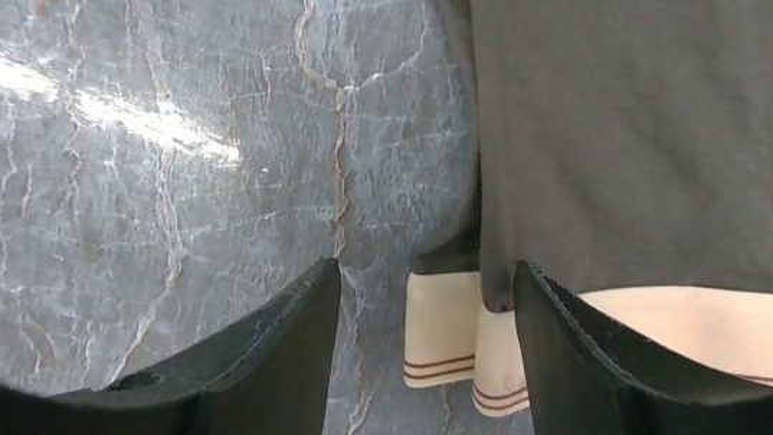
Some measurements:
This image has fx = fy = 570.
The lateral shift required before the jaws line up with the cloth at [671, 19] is 3 inches to the right.
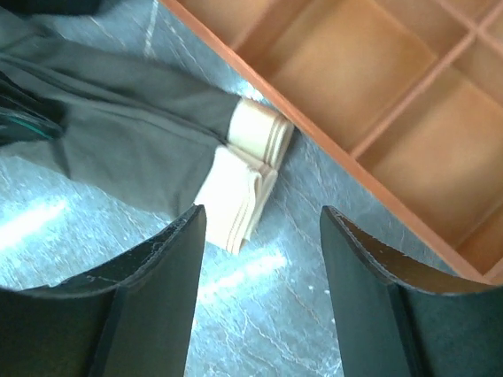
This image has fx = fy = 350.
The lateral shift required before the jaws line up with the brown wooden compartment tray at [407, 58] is 3 inches to the right.
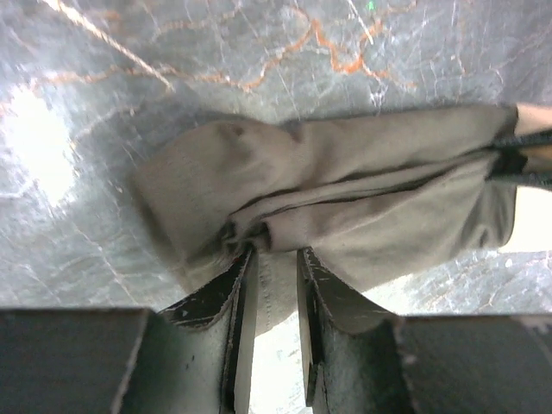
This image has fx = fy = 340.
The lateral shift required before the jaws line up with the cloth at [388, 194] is 2 inches to the right.
